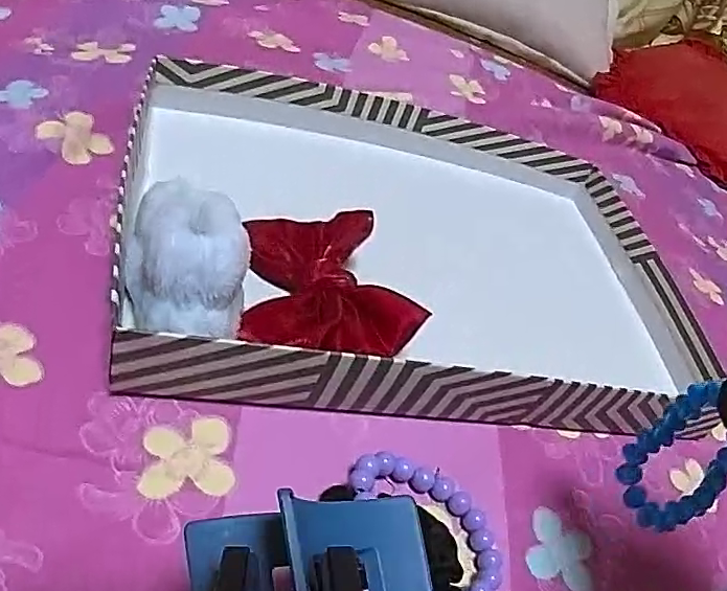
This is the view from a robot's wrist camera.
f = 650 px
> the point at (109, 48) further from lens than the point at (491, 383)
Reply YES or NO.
YES
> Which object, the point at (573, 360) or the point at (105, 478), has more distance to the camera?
point at (573, 360)
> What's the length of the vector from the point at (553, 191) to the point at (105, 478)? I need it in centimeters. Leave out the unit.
39.7
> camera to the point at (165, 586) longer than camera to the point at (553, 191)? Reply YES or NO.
NO
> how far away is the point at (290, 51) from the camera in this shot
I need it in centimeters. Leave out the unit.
52.7
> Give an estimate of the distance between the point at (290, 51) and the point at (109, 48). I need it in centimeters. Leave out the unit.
15.6
